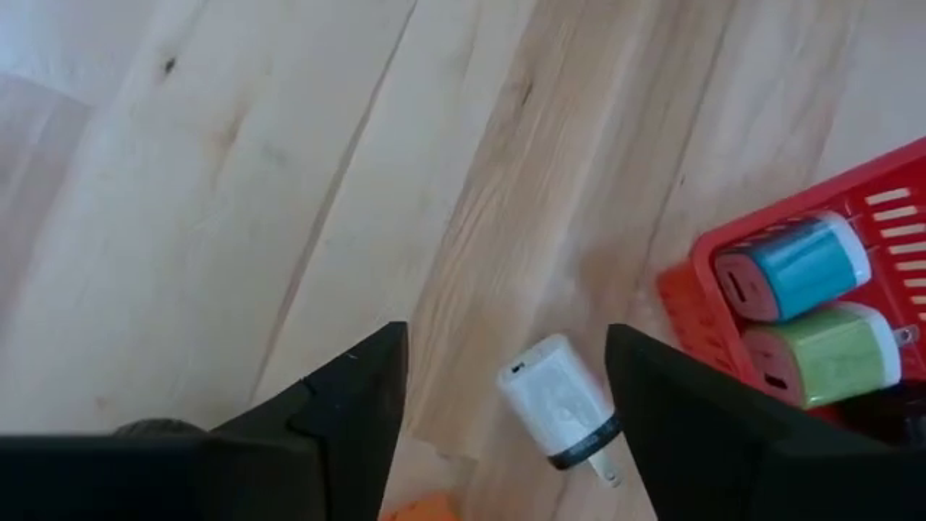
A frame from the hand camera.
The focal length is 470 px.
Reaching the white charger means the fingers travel 0.8 inches to the right, 1.5 inches down and 1.2 inches forward.
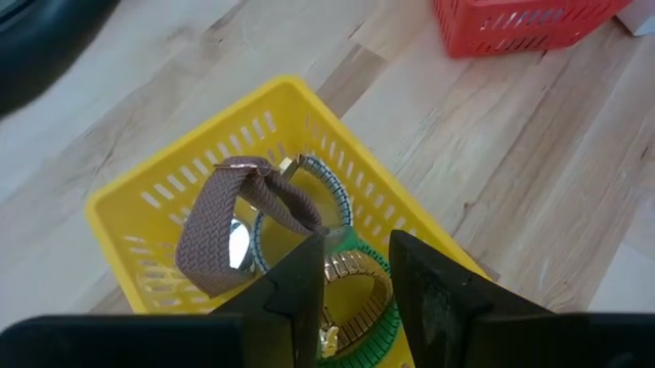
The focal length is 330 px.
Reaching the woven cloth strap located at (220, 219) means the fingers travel 2.0 inches to the left, 0.1 inches up and 0.6 inches forward.
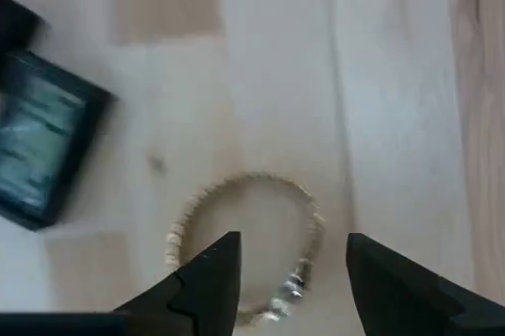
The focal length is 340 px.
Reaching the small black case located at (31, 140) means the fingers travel 3.9 inches to the left, 1.1 inches up and 1.2 inches forward.
